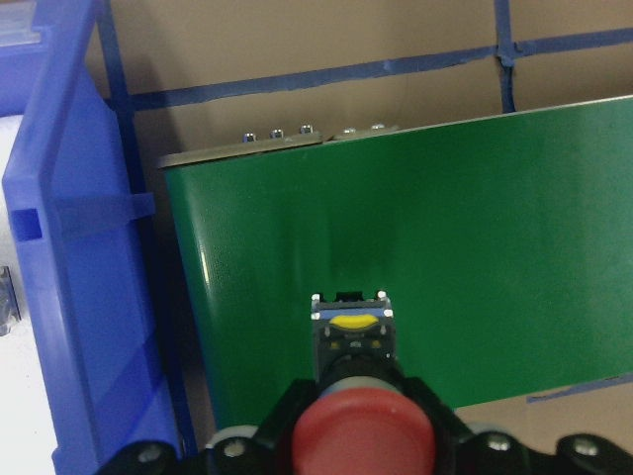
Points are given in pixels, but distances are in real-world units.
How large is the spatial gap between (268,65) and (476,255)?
16.8cm

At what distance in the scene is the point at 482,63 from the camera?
295 mm

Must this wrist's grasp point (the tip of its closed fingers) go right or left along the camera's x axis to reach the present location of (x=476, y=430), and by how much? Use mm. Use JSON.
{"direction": "right", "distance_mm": 28}

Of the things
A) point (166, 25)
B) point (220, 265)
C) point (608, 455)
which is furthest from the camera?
point (166, 25)

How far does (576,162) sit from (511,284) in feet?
0.237

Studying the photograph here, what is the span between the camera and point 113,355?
8.19 inches

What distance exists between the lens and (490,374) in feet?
0.798

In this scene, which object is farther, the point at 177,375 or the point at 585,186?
the point at 177,375

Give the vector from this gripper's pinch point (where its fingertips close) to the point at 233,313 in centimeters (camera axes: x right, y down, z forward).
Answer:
(-5.4, -2.1, 6.6)

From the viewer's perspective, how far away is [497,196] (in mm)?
236

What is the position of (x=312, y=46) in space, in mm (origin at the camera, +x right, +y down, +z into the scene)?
(-4, -120, 284)

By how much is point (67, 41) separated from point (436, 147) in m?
0.176

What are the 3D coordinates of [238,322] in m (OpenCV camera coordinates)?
(-0.040, 0.041, 0.227)

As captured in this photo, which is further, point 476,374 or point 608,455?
point 476,374

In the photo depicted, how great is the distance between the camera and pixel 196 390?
11.63 inches

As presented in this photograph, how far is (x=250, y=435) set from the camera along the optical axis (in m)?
0.118

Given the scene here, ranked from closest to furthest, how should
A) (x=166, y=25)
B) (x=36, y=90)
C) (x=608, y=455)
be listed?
(x=608, y=455)
(x=36, y=90)
(x=166, y=25)

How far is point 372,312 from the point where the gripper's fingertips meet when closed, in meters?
0.032

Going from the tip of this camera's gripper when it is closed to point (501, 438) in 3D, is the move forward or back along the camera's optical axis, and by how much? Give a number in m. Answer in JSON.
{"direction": "back", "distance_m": 0.049}

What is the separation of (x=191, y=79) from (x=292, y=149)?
0.336ft

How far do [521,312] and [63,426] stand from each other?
0.215 m

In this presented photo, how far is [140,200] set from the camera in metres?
0.262

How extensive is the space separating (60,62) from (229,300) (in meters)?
0.126

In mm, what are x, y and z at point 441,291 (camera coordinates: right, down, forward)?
(63, 27, 236)

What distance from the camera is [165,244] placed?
0.284 metres

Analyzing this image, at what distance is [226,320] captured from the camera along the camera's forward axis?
0.742 feet
